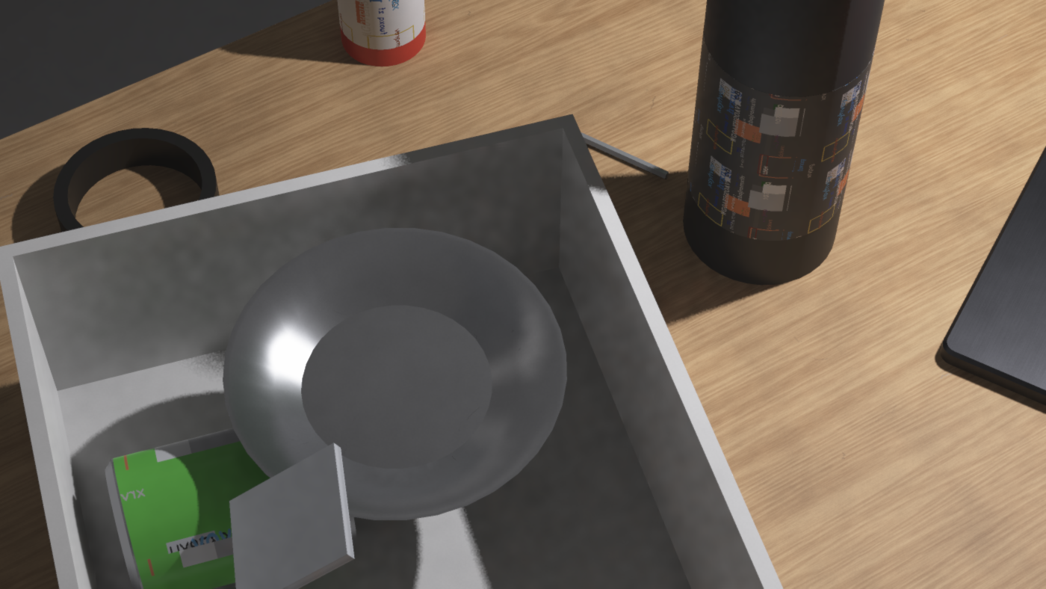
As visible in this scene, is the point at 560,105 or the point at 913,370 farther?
the point at 560,105

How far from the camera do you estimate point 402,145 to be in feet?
3.812

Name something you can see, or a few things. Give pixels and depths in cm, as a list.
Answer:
- plate (397, 369): 96.3 cm

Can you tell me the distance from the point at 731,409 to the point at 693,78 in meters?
0.243

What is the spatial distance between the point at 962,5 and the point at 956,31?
0.024 meters

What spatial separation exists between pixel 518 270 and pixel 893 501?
0.232 metres

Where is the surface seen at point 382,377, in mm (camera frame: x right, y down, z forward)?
(-69, 41, 960)

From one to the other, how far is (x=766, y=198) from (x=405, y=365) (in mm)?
220

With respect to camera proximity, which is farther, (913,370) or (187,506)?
(913,370)

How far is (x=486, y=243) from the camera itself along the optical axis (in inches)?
41.95

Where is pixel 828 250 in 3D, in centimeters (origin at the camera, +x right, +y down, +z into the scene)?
(17.3, -2.5, 110.5)

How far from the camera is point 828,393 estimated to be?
1055 millimetres

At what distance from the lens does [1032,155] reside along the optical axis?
1.158 m

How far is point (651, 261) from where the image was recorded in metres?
1.109

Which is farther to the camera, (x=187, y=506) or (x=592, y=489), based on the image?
(x=592, y=489)

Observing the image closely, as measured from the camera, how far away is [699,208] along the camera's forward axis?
1.082 m

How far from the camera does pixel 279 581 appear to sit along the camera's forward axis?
2.859ft

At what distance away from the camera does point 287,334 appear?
3.169 ft
